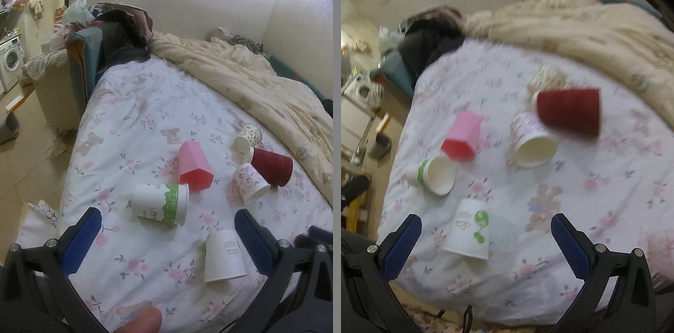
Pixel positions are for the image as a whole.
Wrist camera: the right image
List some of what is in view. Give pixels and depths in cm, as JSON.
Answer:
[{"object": "white cup", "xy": [468, 230], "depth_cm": 18.9}]

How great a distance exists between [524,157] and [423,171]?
0.562 feet

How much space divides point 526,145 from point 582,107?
113 millimetres

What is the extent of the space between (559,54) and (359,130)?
2760mm

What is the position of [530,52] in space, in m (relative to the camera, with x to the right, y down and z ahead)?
(0.092, -0.382, 0.427)

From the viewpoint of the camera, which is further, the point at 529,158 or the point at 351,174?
the point at 351,174

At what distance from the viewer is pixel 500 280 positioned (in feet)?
0.59

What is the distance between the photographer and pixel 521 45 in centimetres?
45.8

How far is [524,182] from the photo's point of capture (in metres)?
0.26

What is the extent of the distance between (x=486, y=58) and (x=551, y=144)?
46.2cm

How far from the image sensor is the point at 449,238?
0.608ft

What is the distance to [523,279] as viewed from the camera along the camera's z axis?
6.88 inches

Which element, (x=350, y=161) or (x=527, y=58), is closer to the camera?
(x=527, y=58)

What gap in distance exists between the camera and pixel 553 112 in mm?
251

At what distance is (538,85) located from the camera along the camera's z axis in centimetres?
28.9

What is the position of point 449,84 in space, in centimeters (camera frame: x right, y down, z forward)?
(-18.4, -27.4, 44.8)

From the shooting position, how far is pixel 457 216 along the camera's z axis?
20.5 centimetres
